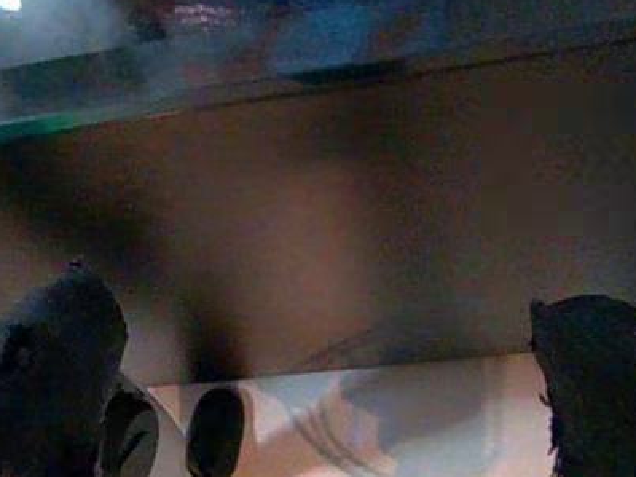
<question>How far apart, point to point, are the point at (225, 99) and the point at (214, 466)? Report lengths in millimetres.</question>
<answer>536</answer>
<question>How far apart, point to point, are the point at (561, 11) and the point at (632, 445)? Report lengths in millimetres.</question>
<answer>218</answer>
<question>How far apart, point to point, are the point at (246, 396) and the point at (472, 458)? Report lengths in millimetres.</question>
<answer>264</answer>
